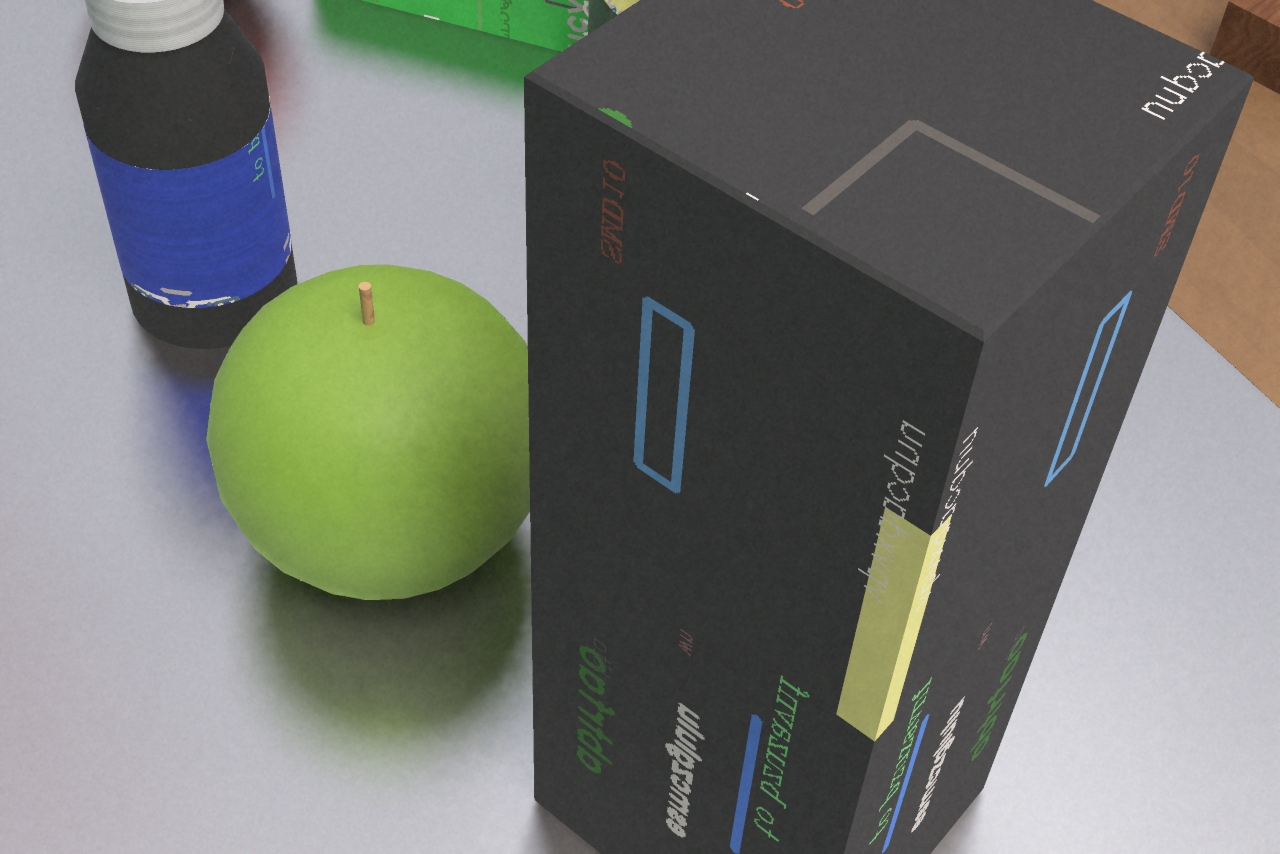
Prompt: How far back from the lens is point (1112, 158), in millimetres? No need to be exact.
Response: 211 millimetres

Prompt: Depth of point (547, 592) from the viewer, in millimetres? No need to be exact.
Response: 299 millimetres

Prompt: How far are point (387, 458) and the box at (830, 392) from each other, in millimetres? No need to be exact.
Response: 151 millimetres

Prompt: Find out if point (387, 458) is farther than 200 millimetres from the camera
Response: Yes

Prompt: distance camera point (548, 251)
Answer in millimetres. No need to be exact.
Response: 238 millimetres

Prompt: Less than 400 millimetres between the lens and the box at (830, 392)?
Response: Yes

Prompt: Let me know the depth of point (594, 803). Answer in millimetres. No need to be exact.
Response: 339 millimetres

